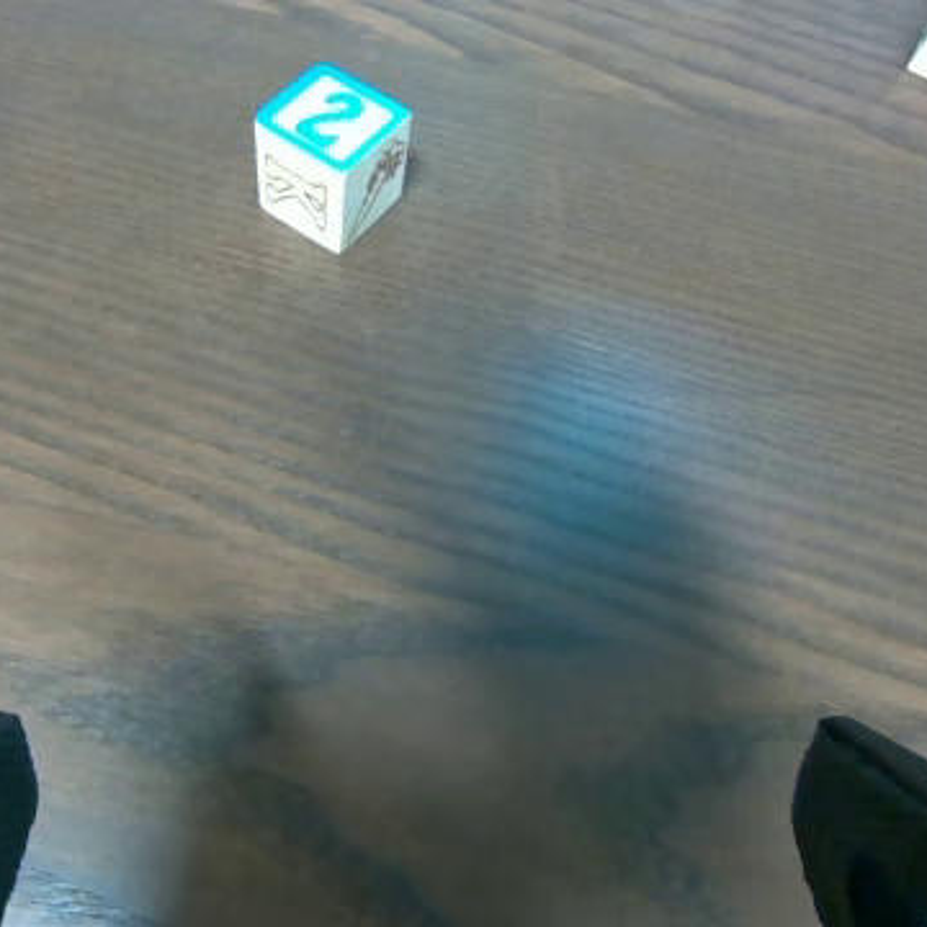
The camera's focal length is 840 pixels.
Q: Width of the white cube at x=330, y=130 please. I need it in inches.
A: 1.7
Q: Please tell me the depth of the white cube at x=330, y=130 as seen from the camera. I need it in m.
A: 0.206
